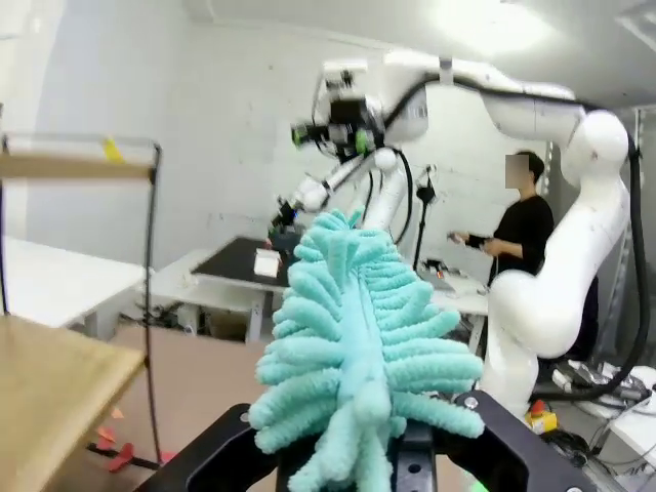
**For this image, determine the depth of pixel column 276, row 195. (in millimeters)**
around 3278 mm

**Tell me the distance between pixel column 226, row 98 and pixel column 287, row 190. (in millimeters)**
around 1017 mm

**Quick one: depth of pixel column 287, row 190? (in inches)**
around 129.3 in

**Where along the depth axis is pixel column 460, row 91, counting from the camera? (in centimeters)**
around 327.4 cm

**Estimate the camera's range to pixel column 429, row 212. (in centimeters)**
around 345.5 cm

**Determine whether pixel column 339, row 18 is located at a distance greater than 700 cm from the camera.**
nope

